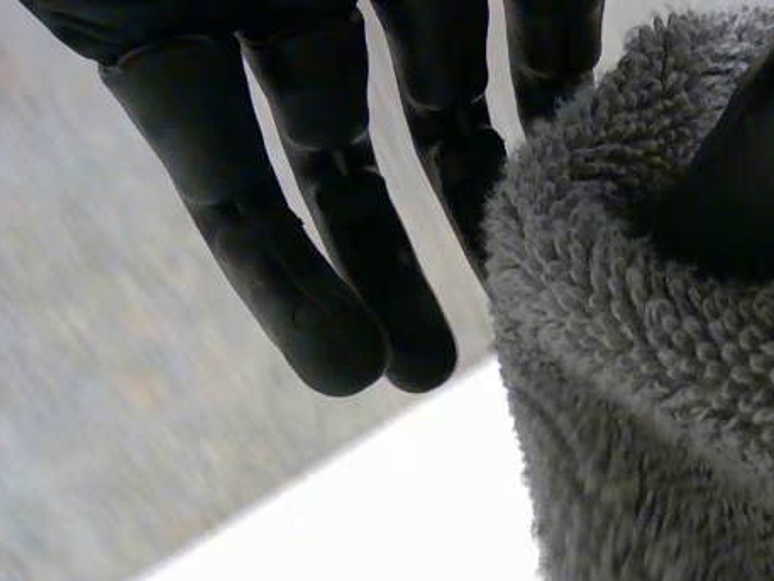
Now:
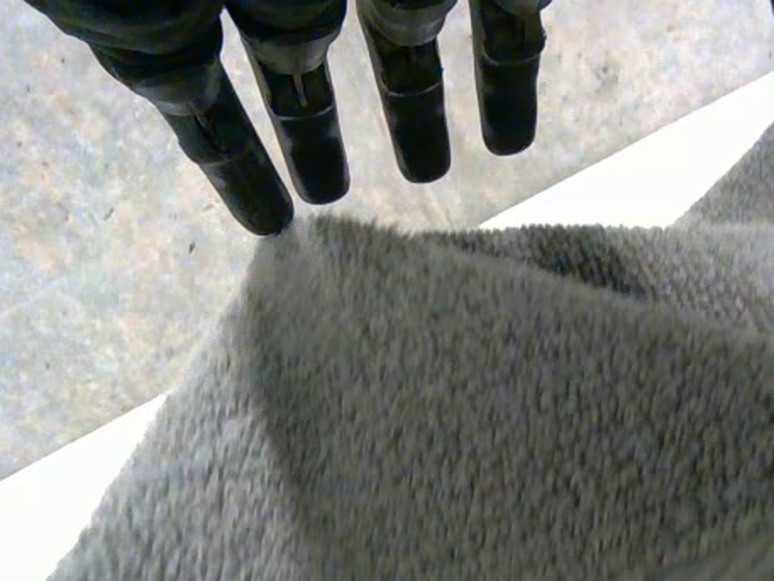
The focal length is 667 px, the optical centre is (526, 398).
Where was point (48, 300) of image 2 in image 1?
[148, 436]
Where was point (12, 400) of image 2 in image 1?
[104, 527]
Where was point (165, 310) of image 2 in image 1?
[247, 433]
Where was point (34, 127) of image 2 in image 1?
[140, 282]
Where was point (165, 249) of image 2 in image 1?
[251, 381]
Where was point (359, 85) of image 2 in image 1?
[424, 222]
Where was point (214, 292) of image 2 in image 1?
[295, 415]
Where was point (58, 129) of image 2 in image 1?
[160, 282]
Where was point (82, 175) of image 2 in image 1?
[179, 320]
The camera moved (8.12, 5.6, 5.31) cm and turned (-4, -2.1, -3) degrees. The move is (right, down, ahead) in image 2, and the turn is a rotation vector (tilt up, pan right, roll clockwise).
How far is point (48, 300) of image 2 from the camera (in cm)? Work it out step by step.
Match in image 1: (148, 436)
Lens distortion: small
Corrected for the turn = (148, 436) rotated by (4, 2.1, 3) degrees = (180, 370)
Parallax in x = 180 - 48 = 132 px
Pixels from centre = 180 - 526 = -346 px
Depth = (focal length · move right - pixels from centre · move ahead) / parallax = (667 · 8.12 - (-346) · 5.31) / 132 = (5416.04 - (-1837.26)) / 132 = 7253.3 / 132 = 54.9 cm
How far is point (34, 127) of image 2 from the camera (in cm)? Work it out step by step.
Match in image 1: (140, 282)
Lens distortion: small
Corrected for the turn = (140, 282) rotated by (4, 2.1, 3) degrees = (174, 217)
Parallax in x = 174 - 34 = 140 px
Pixels from centre = 174 - 526 = -352 px
Depth = (focal length · move right - pixels from centre · move ahead) / parallax = (667 · 8.12 - (-352) · 5.31) / 140 = (5416.04 - (-1869.12)) / 140 = 7285.16 / 140 = 52.0 cm
